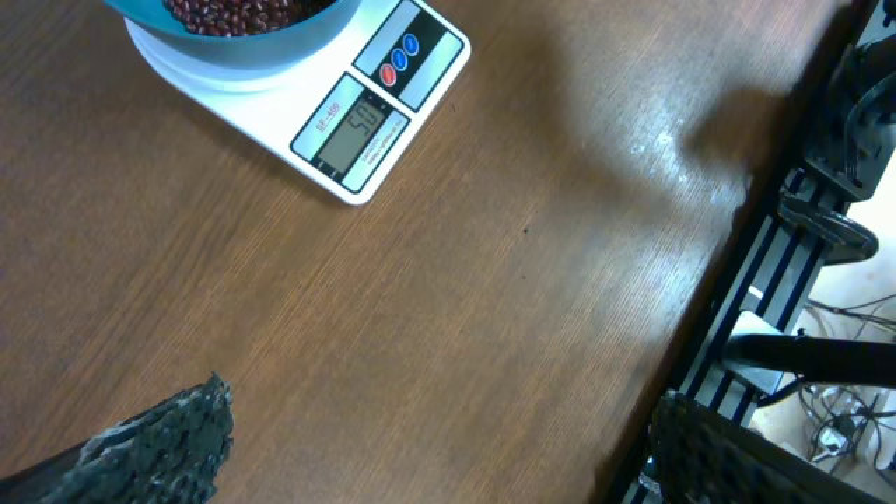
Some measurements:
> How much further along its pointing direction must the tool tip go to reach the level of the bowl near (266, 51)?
Around 20.1 cm.
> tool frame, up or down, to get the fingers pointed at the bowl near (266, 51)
Up.
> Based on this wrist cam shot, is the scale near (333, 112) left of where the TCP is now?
Yes.
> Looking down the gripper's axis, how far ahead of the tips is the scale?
Around 24.9 cm.
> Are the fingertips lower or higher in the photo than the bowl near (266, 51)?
Lower.
